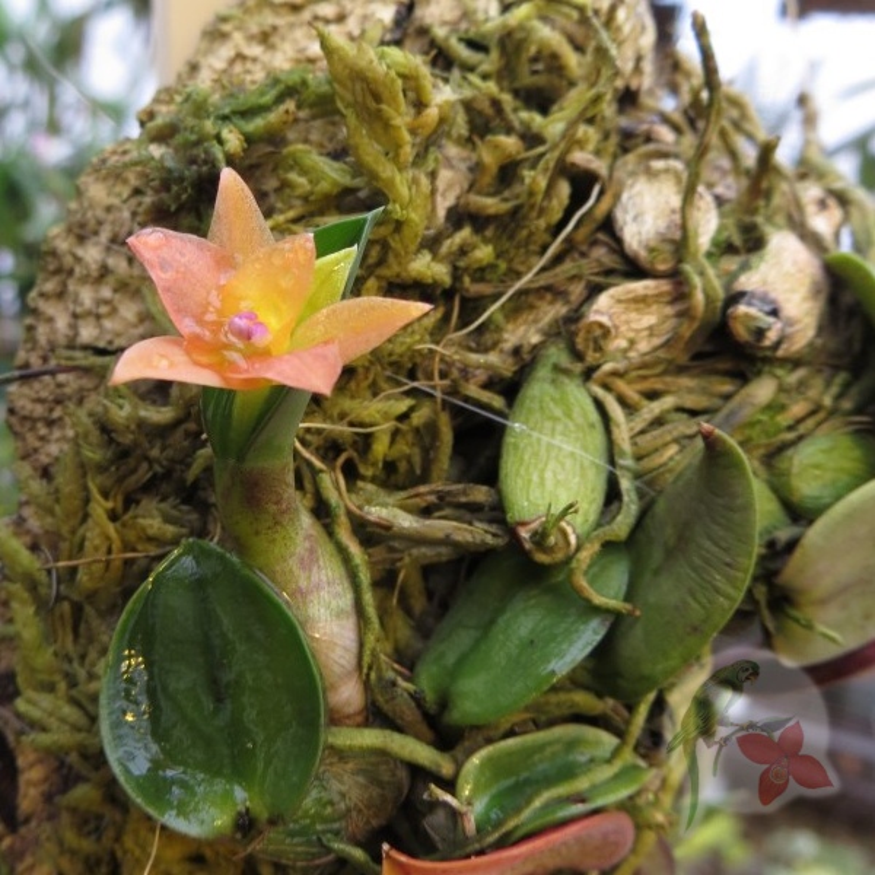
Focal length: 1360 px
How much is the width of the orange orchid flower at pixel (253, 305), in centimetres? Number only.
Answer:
2.1
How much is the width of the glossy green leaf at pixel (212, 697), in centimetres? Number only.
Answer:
1.9
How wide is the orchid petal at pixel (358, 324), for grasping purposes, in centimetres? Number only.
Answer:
0.4
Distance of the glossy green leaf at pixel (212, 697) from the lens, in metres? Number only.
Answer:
0.119
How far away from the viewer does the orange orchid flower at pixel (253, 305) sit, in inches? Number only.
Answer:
4.1
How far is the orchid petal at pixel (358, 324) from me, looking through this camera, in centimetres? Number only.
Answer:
10.1
